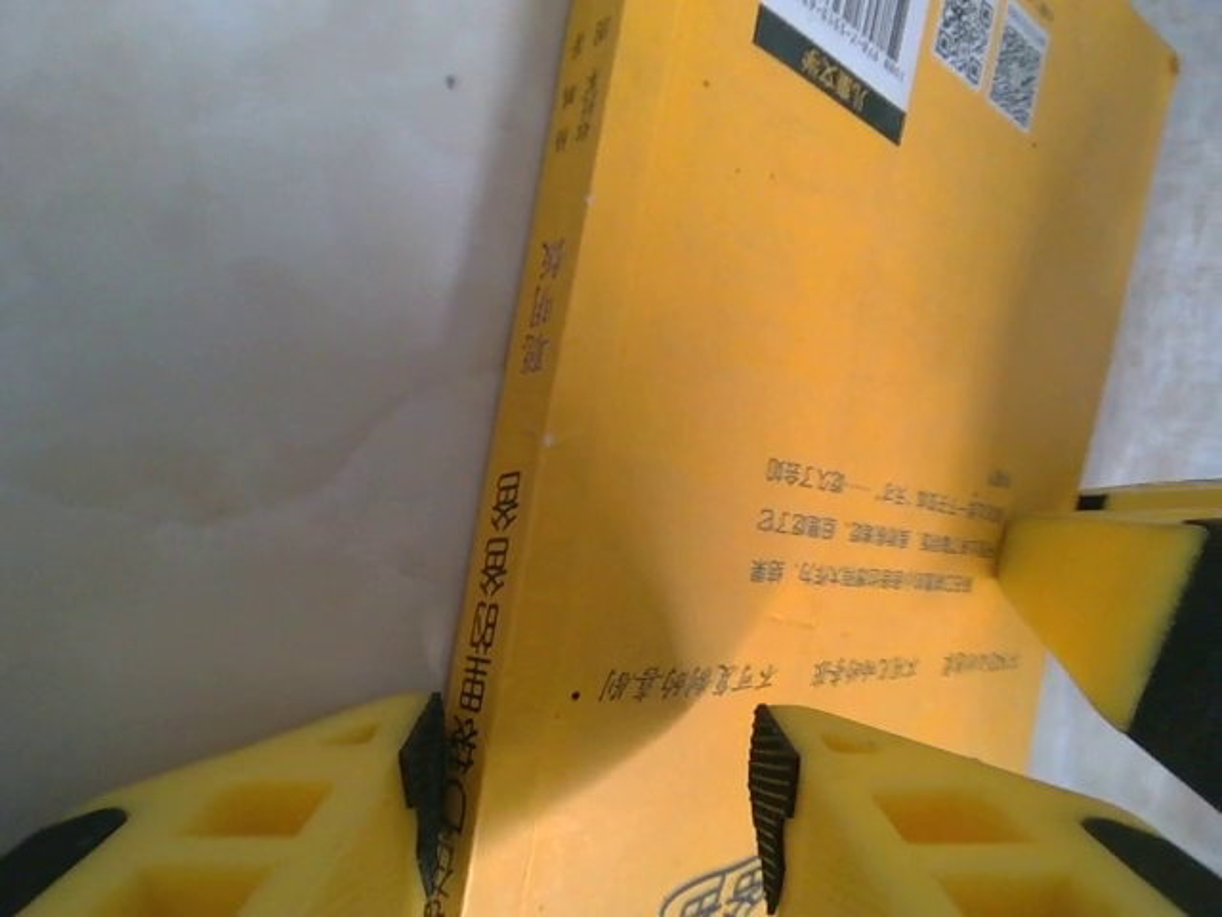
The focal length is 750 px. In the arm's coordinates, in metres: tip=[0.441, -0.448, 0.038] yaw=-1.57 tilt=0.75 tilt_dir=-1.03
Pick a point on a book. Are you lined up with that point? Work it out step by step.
Book: at (833, 237)
Going straight down, the gripper lands at: (595, 733)
Offset right in the picture ≈ 0.040 m
Offset up in the picture ≈ 0.066 m
Picture right, in the arm's axes = (cos(yaw), sin(yaw)) = (cos(-1.57), sin(-1.57)) = (0.001, -1.000)
Picture up, in the arm's axes = (-sin(yaw), cos(yaw)) = (1.000, 0.001)
Move = offset right × picture right + offset up × picture up = 0.040 × (0.001, -1.000) + 0.066 × (1.000, 0.001) = (0.066, -0.040) m
Target = tip + move = (0.441, -0.448) + (0.066, -0.040) = (0.507, -0.488) m
Distance to move = √(0.066² + (-0.040)²) = 0.077 m
Lined up (within 0.02 m)? 0.077 ≥ 0.02, so no
